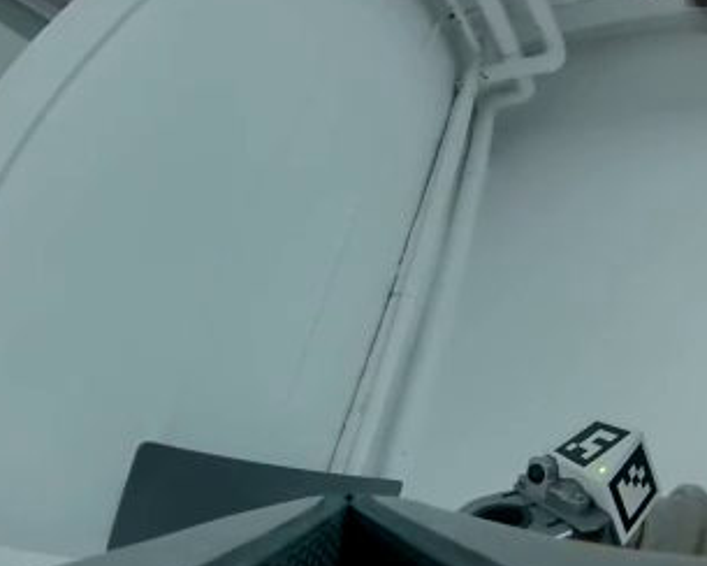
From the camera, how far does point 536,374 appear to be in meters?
1.011

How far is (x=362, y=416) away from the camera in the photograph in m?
0.944

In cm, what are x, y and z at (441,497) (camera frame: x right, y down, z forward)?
(28.2, 66.6, 95.7)

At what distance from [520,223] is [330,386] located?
98.7cm

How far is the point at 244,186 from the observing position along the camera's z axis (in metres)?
0.774

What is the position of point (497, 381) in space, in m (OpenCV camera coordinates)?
(0.474, 0.316, 1.073)

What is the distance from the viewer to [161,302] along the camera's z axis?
631 mm

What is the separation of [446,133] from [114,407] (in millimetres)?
1486

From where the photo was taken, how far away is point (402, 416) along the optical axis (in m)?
1.083

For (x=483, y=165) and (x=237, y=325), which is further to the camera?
(x=483, y=165)

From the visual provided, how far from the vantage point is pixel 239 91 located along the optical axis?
0.761 metres

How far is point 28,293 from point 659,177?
1.848m

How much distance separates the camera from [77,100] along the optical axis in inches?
19.94

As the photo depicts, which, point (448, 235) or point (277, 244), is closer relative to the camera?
point (277, 244)

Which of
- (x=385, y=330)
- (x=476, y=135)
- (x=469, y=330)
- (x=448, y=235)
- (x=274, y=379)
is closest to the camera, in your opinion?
(x=274, y=379)

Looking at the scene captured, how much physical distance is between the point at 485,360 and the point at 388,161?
0.750 m

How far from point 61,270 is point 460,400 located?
113.6cm

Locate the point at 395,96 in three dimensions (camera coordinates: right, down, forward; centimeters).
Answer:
(15.0, -67.2, 120.1)

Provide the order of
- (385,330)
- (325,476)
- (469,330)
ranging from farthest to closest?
(469,330)
(385,330)
(325,476)

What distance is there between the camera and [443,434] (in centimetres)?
107.0

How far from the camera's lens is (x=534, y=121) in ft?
5.220

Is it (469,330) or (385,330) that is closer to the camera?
(385,330)

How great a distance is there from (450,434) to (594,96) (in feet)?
5.612
